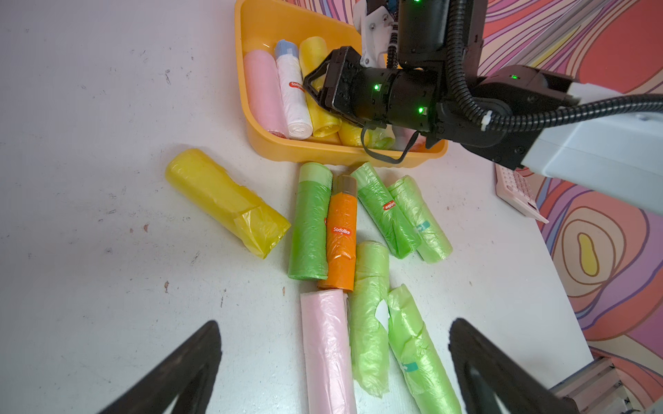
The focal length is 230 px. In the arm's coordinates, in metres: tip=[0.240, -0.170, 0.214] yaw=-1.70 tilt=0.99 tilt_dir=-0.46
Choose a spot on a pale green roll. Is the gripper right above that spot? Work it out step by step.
Pale green roll: at (369, 338)
Spot straight below the gripper: (253, 325)
Offset right in the picture ≈ 0.121 m
Offset up in the picture ≈ -0.013 m
Picture right, in the arm's axes = (cos(yaw), sin(yaw)) = (cos(-1.70), sin(-1.70)) = (-0.129, -0.992)
Picture up, in the arm's axes = (-sin(yaw), cos(yaw)) = (0.992, -0.129)
Move = offset right × picture right + offset up × picture up = 0.121 × (-0.129, -0.992) + (-0.013) × (0.992, -0.129) = (-0.029, -0.118) m
Goal = tip + move = (0.240, -0.170) + (-0.029, -0.118) = (0.211, -0.288) m
Distance to move = √((-0.029)² + (-0.118)²) = 0.122 m
Lined up (within 0.02 m)? 0.122 ≥ 0.02, so no
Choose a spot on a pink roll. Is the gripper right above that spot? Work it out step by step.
Pink roll: at (330, 384)
Spot straight below the gripper: (253, 325)
Offset right in the picture ≈ 0.074 m
Offset up in the picture ≈ -0.050 m
Picture right, in the arm's axes = (cos(yaw), sin(yaw)) = (cos(-1.70), sin(-1.70)) = (-0.129, -0.992)
Picture up, in the arm's axes = (-sin(yaw), cos(yaw)) = (0.992, -0.129)
Move = offset right × picture right + offset up × picture up = 0.074 × (-0.129, -0.992) + (-0.050) × (0.992, -0.129) = (-0.059, -0.067) m
Goal = tip + move = (0.240, -0.170) + (-0.059, -0.067) = (0.181, -0.237) m
Distance to move = √((-0.059)² + (-0.067)²) = 0.089 m
Lined up (within 0.02 m)? 0.089 ≥ 0.02, so no
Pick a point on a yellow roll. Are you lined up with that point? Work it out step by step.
Yellow roll: at (314, 46)
Spot straight below the gripper: (253, 325)
Offset right in the picture ≈ 0.030 m
Offset up in the picture ≈ 0.372 m
Picture right, in the arm's axes = (cos(yaw), sin(yaw)) = (cos(-1.70), sin(-1.70)) = (-0.129, -0.992)
Picture up, in the arm's axes = (-sin(yaw), cos(yaw)) = (0.992, -0.129)
Move = offset right × picture right + offset up × picture up = 0.030 × (-0.129, -0.992) + 0.372 × (0.992, -0.129) = (0.365, -0.078) m
Goal = tip + move = (0.240, -0.170) + (0.365, -0.078) = (0.605, -0.248) m
Distance to move = √(0.365² + (-0.078)²) = 0.373 m
Lined up (within 0.02 m)? 0.373 ≥ 0.02, so no
